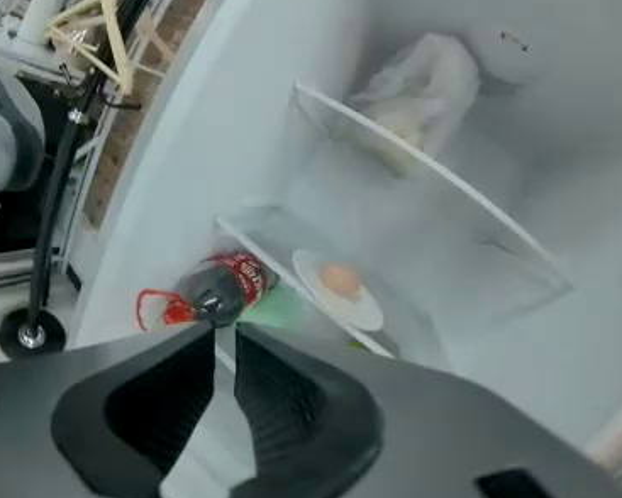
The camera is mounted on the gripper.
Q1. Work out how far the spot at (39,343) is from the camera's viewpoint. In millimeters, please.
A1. From the lens, the spot at (39,343) is about 652 mm away.

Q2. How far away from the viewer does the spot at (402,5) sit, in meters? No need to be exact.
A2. From where the picture was taken, the spot at (402,5) is about 0.28 m away.

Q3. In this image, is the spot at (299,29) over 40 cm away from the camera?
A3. no

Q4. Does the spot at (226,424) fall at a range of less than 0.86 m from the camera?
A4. yes

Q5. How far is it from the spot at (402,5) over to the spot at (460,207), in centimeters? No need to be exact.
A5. The spot at (402,5) and the spot at (460,207) sit about 38 cm from each other.

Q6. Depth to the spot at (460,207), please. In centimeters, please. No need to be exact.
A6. Along the camera's viewing axis, the spot at (460,207) is 52 cm out.

